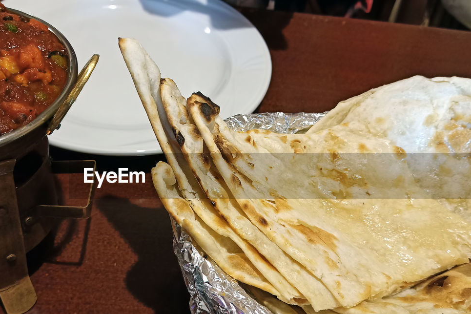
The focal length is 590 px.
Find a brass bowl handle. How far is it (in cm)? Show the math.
Location: (73, 93)
Edges: (48, 134), (97, 54)
Size in pixels = √((97 - 48)² + (134 - 54)²) = 94 px
Real size ≈ 5.2 cm
Distance = focal length · real size / size in pixels = 590 · 5.2 / 94 = 32.6 cm
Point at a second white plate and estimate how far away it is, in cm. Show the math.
Location: (164, 34)
Edges: (3, 2), (269, 68)
Size in pixels = √((269 - 3)² + (68 - 2)²) = 274 px
Real size ≈ 25.5 cm
Distance = focal length · real size / size in pixels = 590 · 25.5 / 274 = 54.9 cm
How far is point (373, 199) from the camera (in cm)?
33.9
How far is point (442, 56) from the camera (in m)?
0.544
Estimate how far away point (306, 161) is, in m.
0.344
